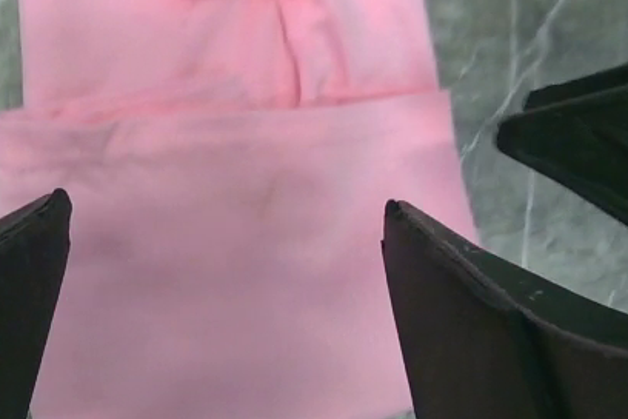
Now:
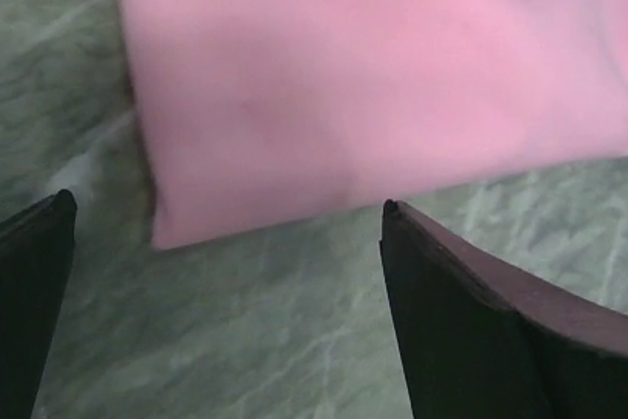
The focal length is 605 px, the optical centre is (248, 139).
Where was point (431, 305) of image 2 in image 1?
on the gripper
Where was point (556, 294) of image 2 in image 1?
on the gripper
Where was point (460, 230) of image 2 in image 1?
out of view
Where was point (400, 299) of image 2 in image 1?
on the gripper
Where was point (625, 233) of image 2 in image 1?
out of view
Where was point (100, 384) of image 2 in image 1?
out of view
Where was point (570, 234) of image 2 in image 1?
out of view
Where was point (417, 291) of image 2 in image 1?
on the gripper
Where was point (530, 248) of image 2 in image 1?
out of view
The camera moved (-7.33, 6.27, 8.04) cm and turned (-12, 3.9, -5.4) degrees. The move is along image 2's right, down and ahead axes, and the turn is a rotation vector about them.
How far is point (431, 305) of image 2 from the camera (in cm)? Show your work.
Same point in image 1: it moves with the camera, so can't triangulate
Depth: about 10.8 cm
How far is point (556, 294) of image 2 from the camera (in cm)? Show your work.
Same point in image 1: it moves with the camera, so can't triangulate
Depth: about 8.9 cm
